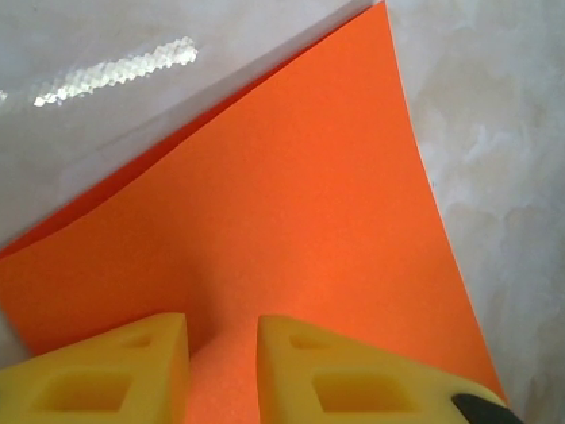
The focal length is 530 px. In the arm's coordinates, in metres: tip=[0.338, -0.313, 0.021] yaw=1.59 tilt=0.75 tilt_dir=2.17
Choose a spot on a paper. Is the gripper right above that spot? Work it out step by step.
Paper: at (293, 208)
Going straight down, the gripper lands at: (204, 329)
Offset right in the picture: about 0.021 m
Offset up in the picture: about 0.021 m
Picture right, in the arm's axes = (cos(yaw), sin(yaw)) = (cos(1.59), sin(1.59)) = (-0.019, 1.000)
Picture up, in the arm's axes = (-sin(yaw), cos(yaw)) = (-1.000, -0.019)
Move = offset right * picture right + offset up * picture up = 0.021 * (-0.019, 1.000) + 0.021 * (-1.000, -0.019) = (-0.021, 0.021) m
Goal = tip + move = (0.338, -0.313) + (-0.021, 0.021) = (0.317, -0.292) m
Distance to move = sqrt((-0.021)^2 + 0.021^2) = 0.030 m
Lined up (within 0.02 m)? 0.030 >= 0.02, so no
